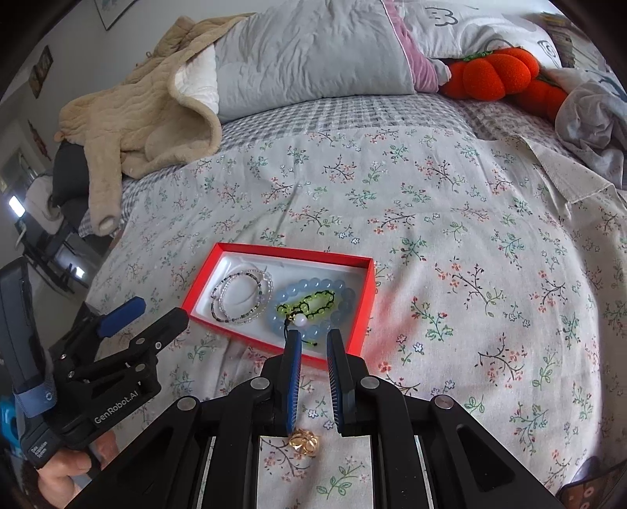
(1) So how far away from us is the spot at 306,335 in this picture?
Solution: about 18.9 centimeters
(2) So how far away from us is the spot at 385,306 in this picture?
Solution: about 22.7 centimeters
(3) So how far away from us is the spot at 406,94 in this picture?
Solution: about 48.6 centimeters
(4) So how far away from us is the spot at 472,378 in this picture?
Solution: about 16.5 centimeters
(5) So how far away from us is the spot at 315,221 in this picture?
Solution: about 30.7 centimeters
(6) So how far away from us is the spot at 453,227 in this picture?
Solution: about 24.7 centimeters
